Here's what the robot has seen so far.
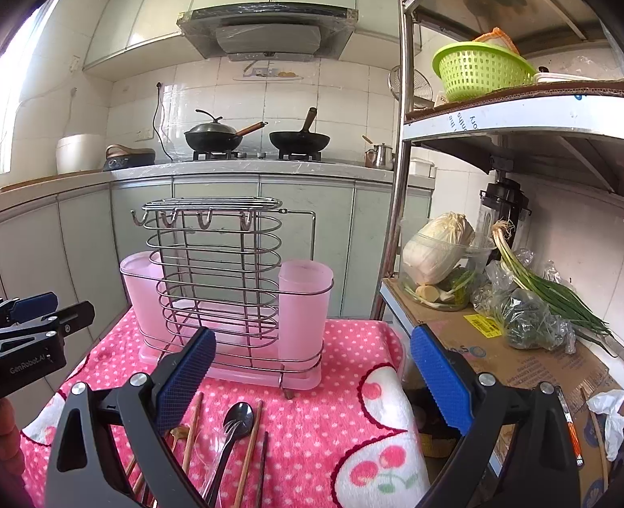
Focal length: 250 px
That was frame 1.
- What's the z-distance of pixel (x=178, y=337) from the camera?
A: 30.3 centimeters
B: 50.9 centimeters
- A
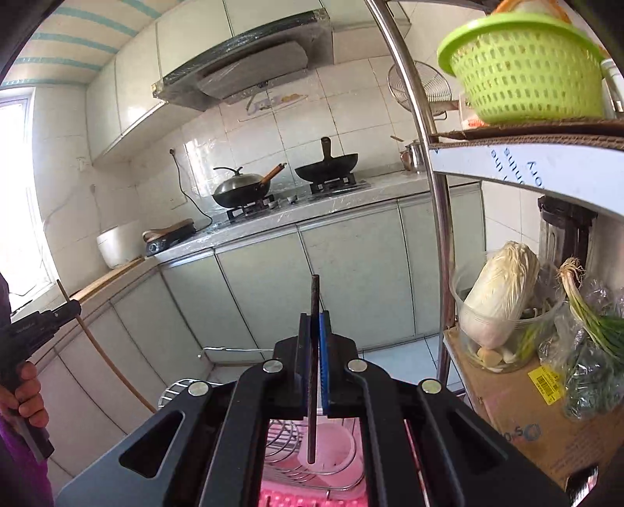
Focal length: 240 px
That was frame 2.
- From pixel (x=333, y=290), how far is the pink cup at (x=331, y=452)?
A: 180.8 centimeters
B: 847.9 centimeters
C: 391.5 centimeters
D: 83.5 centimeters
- D
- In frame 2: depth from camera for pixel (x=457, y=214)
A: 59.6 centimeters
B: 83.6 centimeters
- B
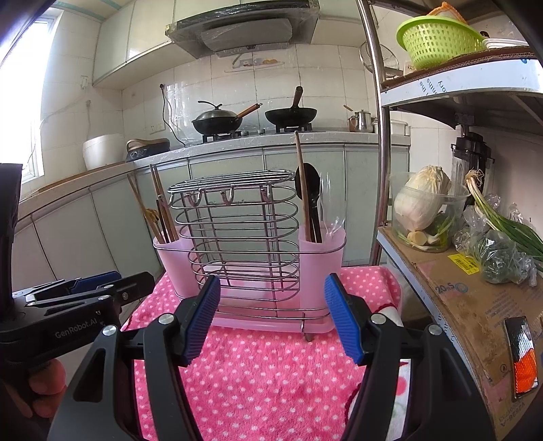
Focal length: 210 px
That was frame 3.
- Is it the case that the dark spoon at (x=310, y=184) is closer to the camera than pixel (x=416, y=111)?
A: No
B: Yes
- B
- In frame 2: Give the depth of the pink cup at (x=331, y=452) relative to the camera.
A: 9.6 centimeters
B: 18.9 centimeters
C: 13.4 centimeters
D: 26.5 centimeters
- B
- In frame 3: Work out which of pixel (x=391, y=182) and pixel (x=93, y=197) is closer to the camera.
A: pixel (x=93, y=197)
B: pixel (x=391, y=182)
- B
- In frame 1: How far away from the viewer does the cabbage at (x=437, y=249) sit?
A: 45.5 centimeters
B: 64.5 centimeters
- A
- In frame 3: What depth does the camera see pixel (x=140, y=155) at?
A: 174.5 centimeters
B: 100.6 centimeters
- B
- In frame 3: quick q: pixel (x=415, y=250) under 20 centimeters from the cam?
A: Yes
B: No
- B
